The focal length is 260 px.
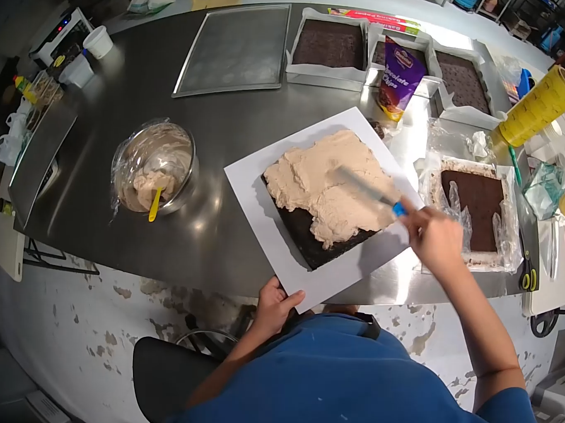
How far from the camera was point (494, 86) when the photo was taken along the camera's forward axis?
23.41 inches

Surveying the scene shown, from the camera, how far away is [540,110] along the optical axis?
0.348 metres

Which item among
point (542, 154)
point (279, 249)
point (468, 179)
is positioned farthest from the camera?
point (542, 154)

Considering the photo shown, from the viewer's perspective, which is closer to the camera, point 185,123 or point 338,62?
point 338,62

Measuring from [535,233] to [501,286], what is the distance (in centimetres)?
23.5

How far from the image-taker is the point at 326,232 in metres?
0.393

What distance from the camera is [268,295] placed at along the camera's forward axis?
15.71 inches

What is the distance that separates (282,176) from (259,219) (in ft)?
0.281

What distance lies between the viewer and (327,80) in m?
0.599

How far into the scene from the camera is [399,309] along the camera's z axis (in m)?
1.173

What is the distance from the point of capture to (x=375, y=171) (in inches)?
16.46

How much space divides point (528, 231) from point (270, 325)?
2.512 ft

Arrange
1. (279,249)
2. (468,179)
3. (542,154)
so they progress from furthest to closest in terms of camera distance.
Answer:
(542,154) → (468,179) → (279,249)

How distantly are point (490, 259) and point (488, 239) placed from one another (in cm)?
6.1

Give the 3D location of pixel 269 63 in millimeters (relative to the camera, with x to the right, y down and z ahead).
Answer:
(-52, -434, 660)

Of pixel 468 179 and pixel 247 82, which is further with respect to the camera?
pixel 247 82

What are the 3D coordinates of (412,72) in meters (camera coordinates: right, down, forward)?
(0.263, -0.297, 0.427)

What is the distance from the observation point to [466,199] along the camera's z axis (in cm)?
49.1

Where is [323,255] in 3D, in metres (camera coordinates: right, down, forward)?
(0.066, 0.072, 0.407)

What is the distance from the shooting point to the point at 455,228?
29.3cm

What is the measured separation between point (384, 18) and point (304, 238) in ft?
2.561

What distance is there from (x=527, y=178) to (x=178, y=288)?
1616 millimetres
